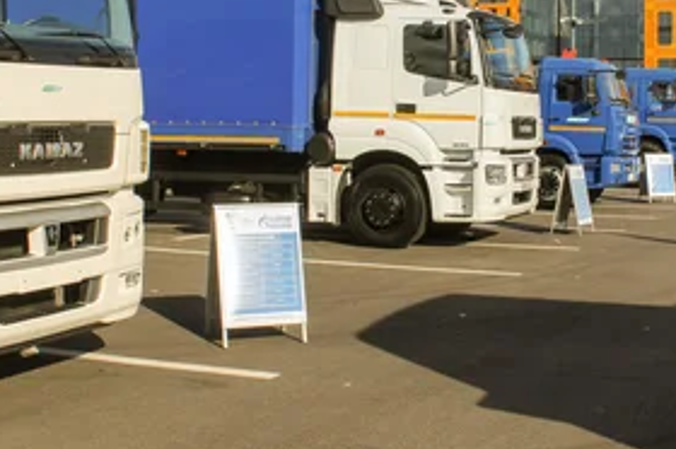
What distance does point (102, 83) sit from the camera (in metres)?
6.98

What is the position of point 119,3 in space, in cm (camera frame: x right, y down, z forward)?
(-138, -141, 737)

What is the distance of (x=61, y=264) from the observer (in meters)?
6.78

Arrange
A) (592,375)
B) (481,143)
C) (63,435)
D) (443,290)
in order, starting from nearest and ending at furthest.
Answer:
(63,435)
(592,375)
(443,290)
(481,143)

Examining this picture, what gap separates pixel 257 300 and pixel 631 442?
3.30 m

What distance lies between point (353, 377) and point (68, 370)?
1864mm

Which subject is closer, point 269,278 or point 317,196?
point 269,278

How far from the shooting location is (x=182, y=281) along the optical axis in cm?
1173

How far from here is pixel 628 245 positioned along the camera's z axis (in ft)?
49.5

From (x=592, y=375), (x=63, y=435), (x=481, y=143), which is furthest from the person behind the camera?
(x=481, y=143)

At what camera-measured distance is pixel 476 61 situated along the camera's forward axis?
1340cm

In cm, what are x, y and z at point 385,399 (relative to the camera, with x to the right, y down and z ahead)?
(28, 103, 691)

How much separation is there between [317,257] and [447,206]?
165cm

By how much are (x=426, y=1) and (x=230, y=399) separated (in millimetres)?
8055

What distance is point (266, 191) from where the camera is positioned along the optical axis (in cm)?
1436

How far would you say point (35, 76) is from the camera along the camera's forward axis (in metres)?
6.46

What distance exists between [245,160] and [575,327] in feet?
20.0

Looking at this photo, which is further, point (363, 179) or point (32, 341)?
point (363, 179)

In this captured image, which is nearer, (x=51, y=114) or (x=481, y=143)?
(x=51, y=114)

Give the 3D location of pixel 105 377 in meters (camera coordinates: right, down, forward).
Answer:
(-1.47, 0.96, 7.55)

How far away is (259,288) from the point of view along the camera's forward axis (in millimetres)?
8441

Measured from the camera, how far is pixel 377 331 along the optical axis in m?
9.01

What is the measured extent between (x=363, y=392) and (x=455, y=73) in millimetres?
6949
